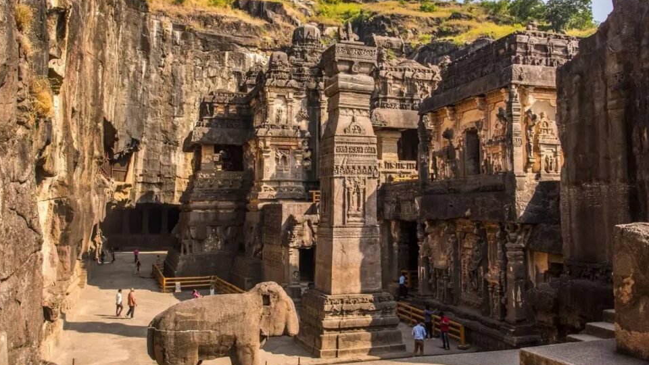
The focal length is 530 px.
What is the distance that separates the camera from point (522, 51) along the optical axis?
44.6 ft

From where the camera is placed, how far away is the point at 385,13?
54786 millimetres

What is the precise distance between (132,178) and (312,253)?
1709 centimetres

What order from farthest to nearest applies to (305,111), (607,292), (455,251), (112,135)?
(305,111)
(112,135)
(455,251)
(607,292)

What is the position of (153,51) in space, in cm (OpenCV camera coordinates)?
(-1120, -855, 3446)

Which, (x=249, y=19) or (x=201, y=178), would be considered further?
(x=249, y=19)

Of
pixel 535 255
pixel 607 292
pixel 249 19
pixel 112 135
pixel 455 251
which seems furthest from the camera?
pixel 249 19

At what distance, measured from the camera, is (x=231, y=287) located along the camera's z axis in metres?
18.5

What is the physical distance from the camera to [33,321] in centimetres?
488

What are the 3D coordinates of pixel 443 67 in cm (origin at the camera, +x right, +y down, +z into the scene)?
(438, -423, 1934)

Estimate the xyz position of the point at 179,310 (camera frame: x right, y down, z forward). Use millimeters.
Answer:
(-2213, 1955, 8070)

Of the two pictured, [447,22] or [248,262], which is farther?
[447,22]

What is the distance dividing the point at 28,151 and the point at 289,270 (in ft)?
43.2

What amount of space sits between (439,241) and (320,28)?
4126 centimetres

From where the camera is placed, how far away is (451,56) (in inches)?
1262

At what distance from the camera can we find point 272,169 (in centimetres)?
2178

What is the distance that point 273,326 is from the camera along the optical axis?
8548 mm

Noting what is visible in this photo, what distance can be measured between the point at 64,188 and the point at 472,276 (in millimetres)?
10487

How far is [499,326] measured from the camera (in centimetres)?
1281

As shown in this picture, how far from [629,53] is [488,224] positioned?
7430 millimetres

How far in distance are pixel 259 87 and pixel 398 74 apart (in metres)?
6.58

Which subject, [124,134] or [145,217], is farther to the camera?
[145,217]

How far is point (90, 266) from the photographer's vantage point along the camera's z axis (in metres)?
24.1
